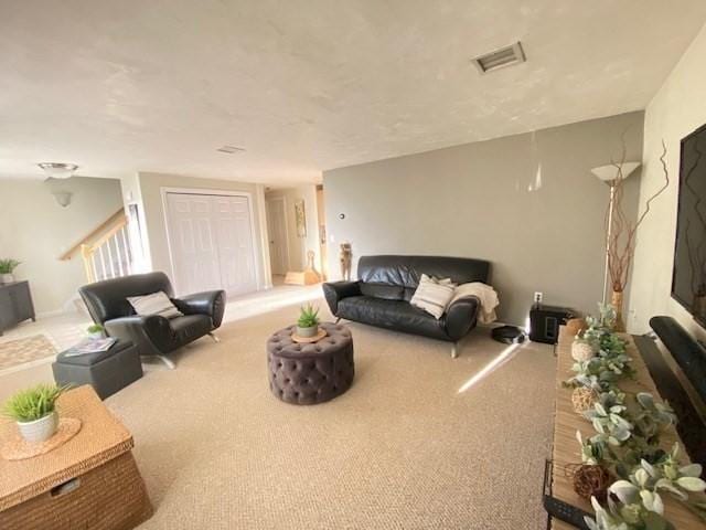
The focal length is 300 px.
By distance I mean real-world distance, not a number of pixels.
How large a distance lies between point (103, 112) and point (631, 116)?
14.6ft

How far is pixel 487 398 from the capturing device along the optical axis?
229 cm

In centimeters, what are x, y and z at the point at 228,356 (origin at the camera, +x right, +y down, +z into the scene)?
(-132, 97, 321)

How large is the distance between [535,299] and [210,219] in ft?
17.4

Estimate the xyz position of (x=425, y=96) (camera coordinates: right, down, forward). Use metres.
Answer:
(0.53, -1.24, 2.23)

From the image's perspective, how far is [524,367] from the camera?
2715 mm

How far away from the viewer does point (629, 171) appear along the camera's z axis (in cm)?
260

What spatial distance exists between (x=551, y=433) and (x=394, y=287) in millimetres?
2327

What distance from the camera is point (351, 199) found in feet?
16.0

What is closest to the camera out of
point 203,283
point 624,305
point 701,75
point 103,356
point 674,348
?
point 674,348

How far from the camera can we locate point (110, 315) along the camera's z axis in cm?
310

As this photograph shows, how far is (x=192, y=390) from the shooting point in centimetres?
258

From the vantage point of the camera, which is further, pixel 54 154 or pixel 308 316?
pixel 54 154

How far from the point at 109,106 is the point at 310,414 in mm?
2633

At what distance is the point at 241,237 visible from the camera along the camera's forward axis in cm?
608

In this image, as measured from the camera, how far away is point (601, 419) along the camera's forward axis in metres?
1.00

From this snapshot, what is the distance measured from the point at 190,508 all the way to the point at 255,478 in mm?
317

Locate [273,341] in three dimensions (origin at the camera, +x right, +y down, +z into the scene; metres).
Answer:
(-0.67, 0.64, 2.51)

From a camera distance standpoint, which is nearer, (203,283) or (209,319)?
(209,319)

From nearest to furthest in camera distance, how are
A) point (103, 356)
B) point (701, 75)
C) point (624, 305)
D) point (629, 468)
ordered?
point (629, 468) < point (701, 75) < point (103, 356) < point (624, 305)

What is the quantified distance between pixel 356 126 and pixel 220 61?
144cm

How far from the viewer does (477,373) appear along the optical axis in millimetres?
2654

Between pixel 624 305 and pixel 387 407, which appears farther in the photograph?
pixel 624 305
